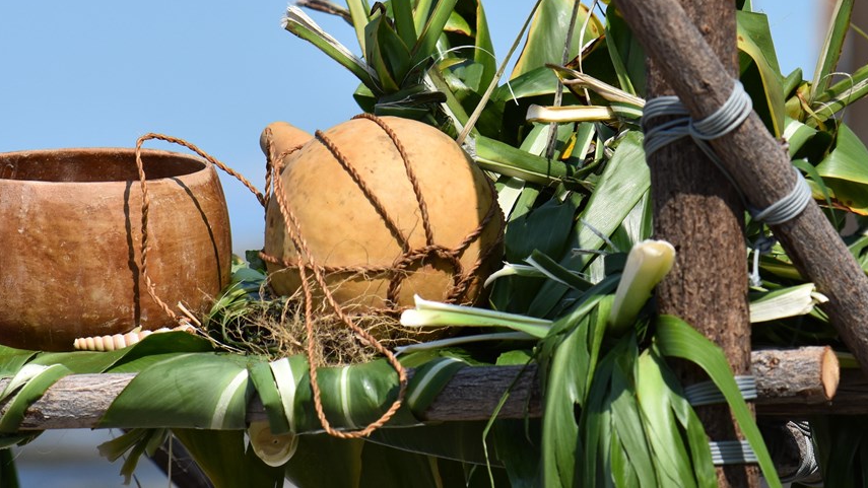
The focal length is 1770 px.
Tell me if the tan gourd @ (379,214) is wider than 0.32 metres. No.
